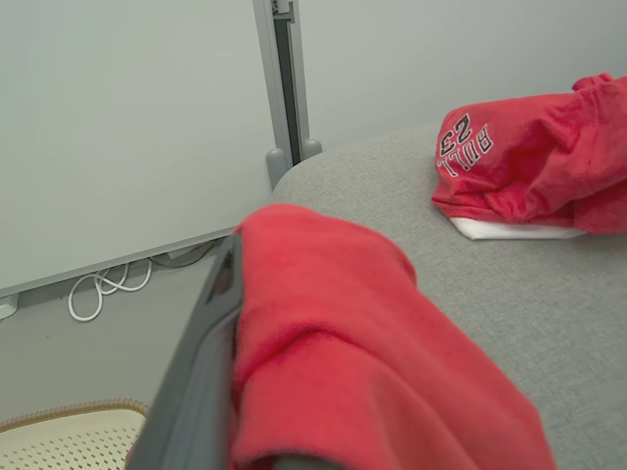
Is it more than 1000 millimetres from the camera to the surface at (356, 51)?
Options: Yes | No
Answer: No
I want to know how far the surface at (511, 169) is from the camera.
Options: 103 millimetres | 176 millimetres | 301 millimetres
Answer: 301 millimetres
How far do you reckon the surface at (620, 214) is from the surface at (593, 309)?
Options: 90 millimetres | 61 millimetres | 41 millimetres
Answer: 61 millimetres
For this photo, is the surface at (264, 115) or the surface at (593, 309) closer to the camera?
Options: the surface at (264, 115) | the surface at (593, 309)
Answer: the surface at (593, 309)
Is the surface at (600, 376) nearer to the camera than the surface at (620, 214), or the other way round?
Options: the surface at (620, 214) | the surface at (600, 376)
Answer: the surface at (600, 376)
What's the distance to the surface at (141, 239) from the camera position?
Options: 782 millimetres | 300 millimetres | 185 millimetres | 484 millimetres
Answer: 782 millimetres
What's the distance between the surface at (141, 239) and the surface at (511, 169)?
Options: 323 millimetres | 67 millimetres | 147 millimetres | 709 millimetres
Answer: 709 millimetres
